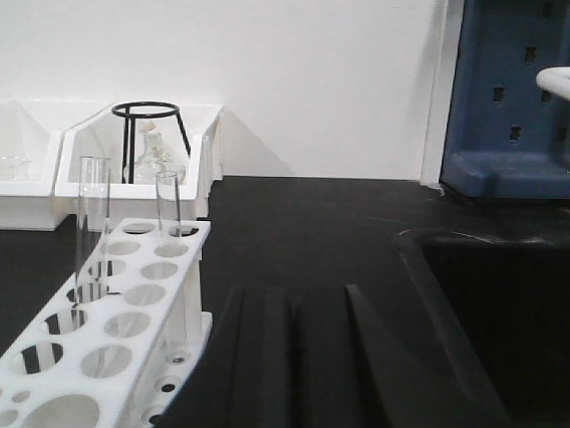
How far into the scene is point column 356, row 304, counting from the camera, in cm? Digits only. 11
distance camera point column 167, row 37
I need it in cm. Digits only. 71
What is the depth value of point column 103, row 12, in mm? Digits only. 694
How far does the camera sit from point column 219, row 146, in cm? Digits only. 75
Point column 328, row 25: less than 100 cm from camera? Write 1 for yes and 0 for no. 1
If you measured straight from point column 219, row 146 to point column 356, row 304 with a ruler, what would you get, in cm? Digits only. 66
